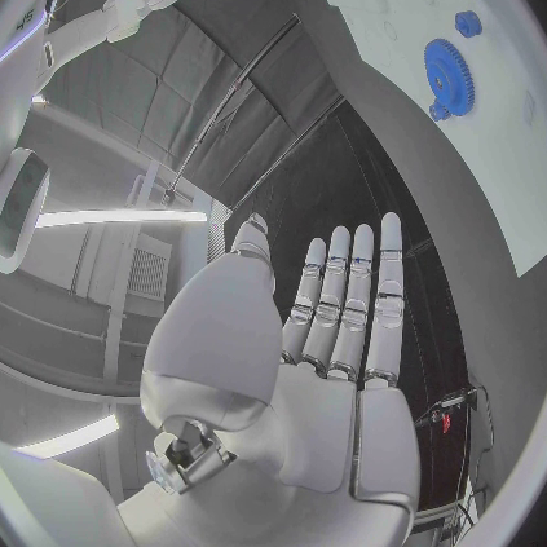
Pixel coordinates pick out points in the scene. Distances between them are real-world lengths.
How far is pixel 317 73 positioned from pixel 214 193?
930mm

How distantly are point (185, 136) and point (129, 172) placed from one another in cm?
178.2

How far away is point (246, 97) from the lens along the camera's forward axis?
2.484 feet

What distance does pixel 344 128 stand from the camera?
0.79 metres

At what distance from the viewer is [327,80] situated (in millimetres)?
744

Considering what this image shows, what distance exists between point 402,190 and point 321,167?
42.7 cm

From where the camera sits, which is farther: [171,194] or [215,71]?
[171,194]

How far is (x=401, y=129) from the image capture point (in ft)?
0.85

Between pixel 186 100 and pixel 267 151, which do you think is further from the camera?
pixel 267 151

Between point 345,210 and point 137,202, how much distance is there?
2.23 metres

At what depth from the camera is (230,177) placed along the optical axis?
1.12 m

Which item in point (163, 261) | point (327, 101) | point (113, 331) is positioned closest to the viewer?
point (327, 101)

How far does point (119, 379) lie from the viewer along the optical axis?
1165 millimetres

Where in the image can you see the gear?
(450, 73)

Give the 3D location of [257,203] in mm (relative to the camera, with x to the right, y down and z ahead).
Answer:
(-100, -367, 1122)

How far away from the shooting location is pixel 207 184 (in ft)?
3.64

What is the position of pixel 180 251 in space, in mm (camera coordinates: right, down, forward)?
(-1083, -198, 1876)

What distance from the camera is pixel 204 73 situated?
0.58 m
